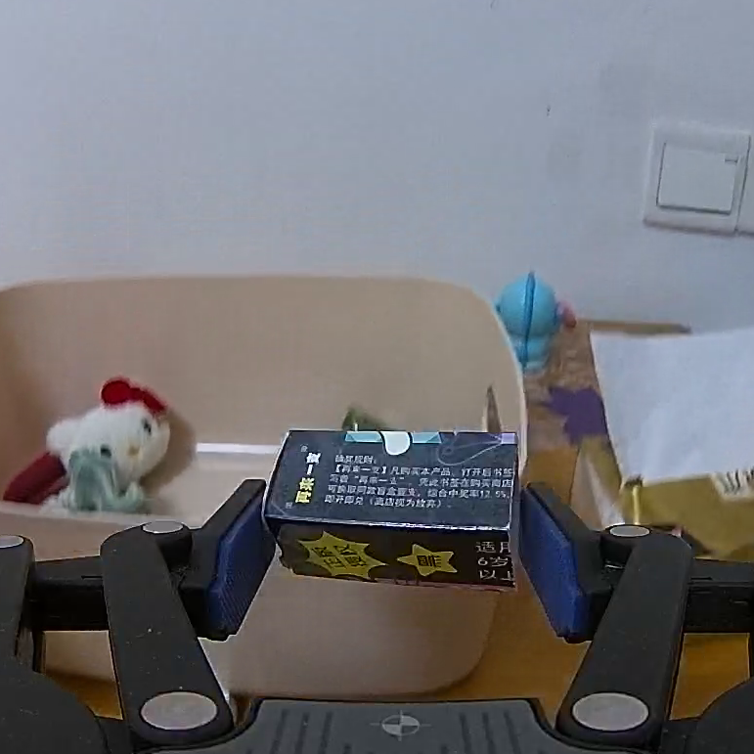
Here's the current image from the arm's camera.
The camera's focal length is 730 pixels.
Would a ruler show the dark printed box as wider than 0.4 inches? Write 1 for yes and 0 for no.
1
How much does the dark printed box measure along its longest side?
Based on the photo, the length of the dark printed box is estimated at 1.7 inches.
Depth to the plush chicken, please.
From where the picture was taken, the plush chicken is about 14.5 inches away.
